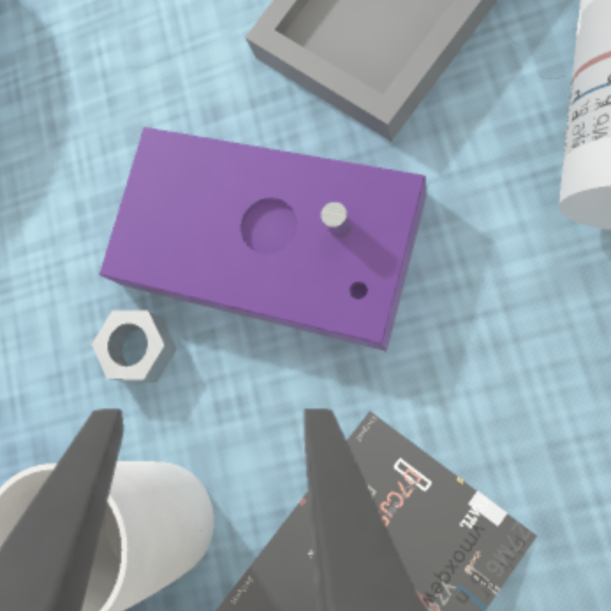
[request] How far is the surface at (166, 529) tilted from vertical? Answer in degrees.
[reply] 1
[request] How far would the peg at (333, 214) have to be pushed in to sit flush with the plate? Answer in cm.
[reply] 1.4
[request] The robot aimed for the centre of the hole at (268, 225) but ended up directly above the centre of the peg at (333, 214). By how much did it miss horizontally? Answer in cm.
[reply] 2.6
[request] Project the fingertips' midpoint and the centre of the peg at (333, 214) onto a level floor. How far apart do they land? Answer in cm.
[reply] 7.0
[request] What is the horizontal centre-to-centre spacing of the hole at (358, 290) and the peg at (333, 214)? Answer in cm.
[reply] 2.4
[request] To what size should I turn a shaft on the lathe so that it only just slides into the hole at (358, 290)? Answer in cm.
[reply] 0.6
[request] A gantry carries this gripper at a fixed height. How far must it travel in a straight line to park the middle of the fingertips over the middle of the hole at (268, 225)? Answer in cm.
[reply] 7.3
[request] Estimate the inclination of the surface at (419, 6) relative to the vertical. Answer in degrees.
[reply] 90
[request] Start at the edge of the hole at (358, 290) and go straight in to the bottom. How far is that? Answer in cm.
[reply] 0.5
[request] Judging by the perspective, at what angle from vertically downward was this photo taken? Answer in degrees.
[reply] 15
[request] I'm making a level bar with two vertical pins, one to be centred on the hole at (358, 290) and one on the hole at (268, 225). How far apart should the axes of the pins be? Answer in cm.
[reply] 4.0
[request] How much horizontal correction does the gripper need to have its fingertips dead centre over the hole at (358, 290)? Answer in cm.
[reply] 4.9
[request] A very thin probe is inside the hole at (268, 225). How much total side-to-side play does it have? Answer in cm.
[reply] 2.1
